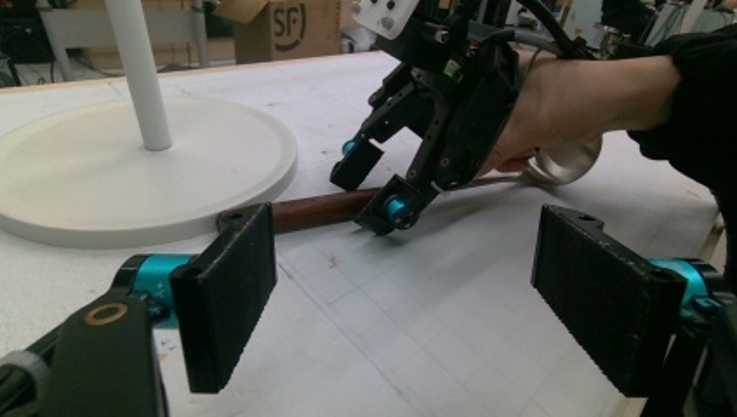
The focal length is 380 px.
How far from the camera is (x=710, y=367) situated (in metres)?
0.061

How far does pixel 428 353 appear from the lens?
0.176m

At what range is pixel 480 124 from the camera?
0.202 meters

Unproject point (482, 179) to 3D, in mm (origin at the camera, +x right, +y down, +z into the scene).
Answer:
(97, -23, 315)

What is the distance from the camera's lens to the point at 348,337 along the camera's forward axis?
178 millimetres

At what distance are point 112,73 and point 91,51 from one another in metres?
0.205

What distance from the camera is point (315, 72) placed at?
0.514m

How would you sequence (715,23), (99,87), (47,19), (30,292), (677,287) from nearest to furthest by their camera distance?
(677,287)
(30,292)
(99,87)
(47,19)
(715,23)

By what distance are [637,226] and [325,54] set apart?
203.0cm

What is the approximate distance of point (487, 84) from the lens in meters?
0.197

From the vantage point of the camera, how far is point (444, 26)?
0.197m

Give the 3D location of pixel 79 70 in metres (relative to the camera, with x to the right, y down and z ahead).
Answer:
(-1.688, -0.802, 2.188)

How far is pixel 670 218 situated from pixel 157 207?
1.264 feet

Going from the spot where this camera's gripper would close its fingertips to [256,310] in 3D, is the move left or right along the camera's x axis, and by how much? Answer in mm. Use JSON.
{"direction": "left", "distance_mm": 37}

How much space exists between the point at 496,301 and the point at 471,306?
0.016 meters

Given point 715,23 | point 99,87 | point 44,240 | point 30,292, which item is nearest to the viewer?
point 30,292

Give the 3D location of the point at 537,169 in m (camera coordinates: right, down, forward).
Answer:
(0.145, -0.032, 0.319)

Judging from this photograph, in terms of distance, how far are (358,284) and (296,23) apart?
1.902 metres

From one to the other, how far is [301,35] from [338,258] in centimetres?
191.2

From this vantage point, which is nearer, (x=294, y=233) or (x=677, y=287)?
(x=677, y=287)

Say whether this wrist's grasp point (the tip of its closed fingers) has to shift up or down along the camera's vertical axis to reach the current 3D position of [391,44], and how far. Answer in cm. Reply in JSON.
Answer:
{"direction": "up", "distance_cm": 9.4}

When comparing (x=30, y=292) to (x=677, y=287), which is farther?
(x=30, y=292)

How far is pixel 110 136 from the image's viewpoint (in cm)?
28.7

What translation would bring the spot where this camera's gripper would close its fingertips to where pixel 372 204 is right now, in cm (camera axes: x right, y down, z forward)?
(-0.7, -0.8, 11.4)

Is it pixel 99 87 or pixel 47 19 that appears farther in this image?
pixel 47 19

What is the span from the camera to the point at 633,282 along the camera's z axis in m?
0.069

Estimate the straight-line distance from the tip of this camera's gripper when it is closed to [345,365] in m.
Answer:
0.086
